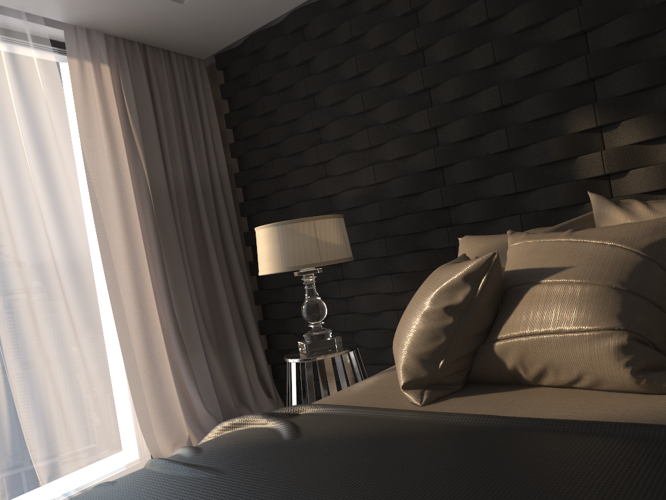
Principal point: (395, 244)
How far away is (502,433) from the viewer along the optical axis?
3.82 feet

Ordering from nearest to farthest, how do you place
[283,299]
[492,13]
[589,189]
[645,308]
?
[645,308]
[589,189]
[492,13]
[283,299]

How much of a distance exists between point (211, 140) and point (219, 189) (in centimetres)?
33

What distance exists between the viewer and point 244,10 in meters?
3.24

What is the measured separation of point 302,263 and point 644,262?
1.54 m

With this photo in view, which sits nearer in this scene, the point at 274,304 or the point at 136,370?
the point at 136,370

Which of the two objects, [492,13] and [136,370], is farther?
[136,370]

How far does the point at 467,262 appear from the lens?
63.1 inches

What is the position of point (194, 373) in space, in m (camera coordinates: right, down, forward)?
(-1.18, 0.76, 3.35)

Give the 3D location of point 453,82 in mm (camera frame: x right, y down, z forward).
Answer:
(276, -772, 2730)

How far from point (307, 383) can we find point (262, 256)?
2.03 feet

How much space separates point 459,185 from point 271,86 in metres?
1.49

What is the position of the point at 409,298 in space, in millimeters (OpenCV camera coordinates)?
(72, 289, 3058)

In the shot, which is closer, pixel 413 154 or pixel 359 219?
pixel 413 154

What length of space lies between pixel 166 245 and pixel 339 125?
4.12ft

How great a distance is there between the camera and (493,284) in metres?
1.58

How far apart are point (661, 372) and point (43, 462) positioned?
9.15ft

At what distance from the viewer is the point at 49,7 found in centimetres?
286

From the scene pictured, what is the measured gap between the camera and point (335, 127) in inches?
127

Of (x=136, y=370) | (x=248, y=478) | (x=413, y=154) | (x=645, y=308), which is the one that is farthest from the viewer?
(x=136, y=370)

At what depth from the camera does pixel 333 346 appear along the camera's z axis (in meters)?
2.74

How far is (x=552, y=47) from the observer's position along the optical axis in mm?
2432

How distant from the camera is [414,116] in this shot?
9.54ft
